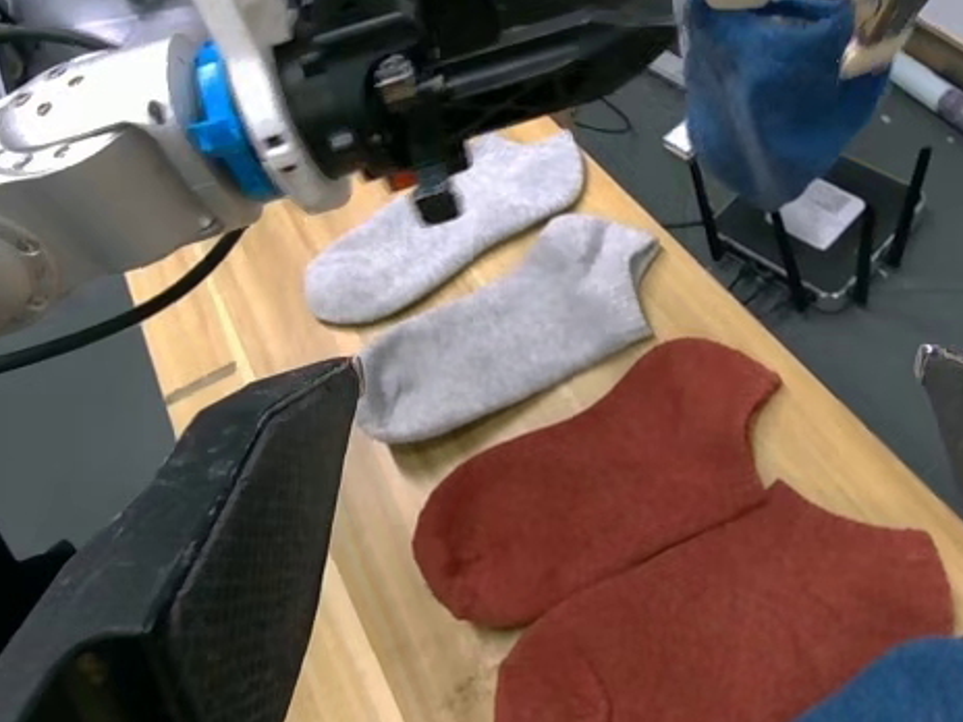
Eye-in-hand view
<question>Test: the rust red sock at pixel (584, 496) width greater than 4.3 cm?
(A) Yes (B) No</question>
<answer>A</answer>
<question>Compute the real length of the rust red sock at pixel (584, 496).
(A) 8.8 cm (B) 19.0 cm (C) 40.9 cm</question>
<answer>B</answer>
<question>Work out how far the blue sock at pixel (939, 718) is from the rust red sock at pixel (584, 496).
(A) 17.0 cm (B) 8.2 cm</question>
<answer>A</answer>
